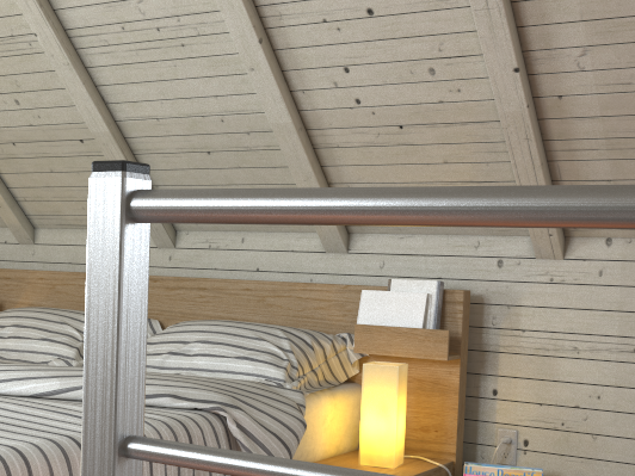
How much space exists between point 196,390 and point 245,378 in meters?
0.45

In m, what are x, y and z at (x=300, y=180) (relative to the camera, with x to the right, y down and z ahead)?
(-0.05, -0.15, 2.83)

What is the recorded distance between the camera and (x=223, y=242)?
3.18m

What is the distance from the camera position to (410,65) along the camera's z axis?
2483 mm

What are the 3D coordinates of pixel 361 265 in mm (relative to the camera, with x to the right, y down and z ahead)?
(120, 78, 2954)

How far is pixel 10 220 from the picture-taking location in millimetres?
3494

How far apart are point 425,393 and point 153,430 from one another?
1002mm

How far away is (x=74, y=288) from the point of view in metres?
3.32

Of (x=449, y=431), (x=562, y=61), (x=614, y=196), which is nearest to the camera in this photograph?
(x=614, y=196)

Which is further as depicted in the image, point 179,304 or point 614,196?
point 179,304

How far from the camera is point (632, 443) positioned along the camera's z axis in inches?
102

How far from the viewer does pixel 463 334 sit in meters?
2.71

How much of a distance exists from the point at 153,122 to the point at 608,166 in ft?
4.01

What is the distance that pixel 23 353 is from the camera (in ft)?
9.73

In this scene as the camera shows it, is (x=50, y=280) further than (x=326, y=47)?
Yes

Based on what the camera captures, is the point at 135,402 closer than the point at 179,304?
Yes

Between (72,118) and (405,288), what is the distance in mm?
1106

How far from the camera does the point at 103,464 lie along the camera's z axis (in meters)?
0.72

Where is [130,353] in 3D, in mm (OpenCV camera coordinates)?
(-131, 81, 724)

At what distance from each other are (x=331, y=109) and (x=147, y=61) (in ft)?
1.69

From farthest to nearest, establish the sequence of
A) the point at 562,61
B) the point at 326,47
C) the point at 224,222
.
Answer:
the point at 326,47, the point at 562,61, the point at 224,222

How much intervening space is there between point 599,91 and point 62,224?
1.86 meters

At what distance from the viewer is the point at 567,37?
2.29 metres
